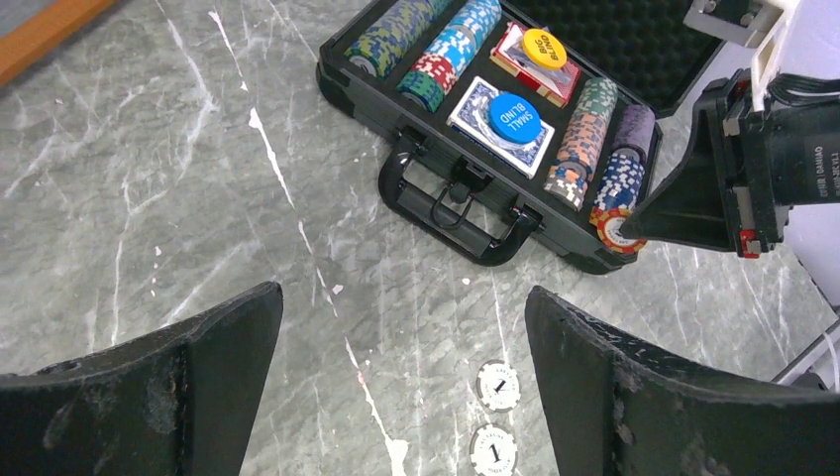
Does the extended centerline of the gripper come within 50 millimeters of the blue button at column 514, row 116? Yes or no?
Answer:
No.
gripper pushed 160 millimeters where it points... still short of the yellow button at column 544, row 49? Yes or no?
Answer:
Yes.
how far do I still have to push forward to be even with the blue button at column 514, row 116
Answer:
~236 millimeters.
